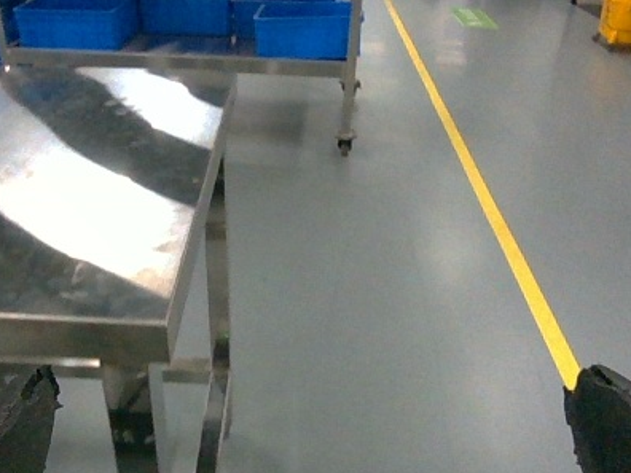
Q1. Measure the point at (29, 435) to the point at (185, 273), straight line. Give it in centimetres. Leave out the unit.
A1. 44.2

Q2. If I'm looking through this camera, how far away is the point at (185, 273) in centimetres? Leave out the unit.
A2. 52.0

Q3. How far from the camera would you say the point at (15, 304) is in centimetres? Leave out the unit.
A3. 44.9

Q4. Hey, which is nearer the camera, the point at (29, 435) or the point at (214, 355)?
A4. point at (29, 435)

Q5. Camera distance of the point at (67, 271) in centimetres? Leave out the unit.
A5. 49.2

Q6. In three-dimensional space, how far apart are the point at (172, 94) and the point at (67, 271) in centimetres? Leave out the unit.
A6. 45.8

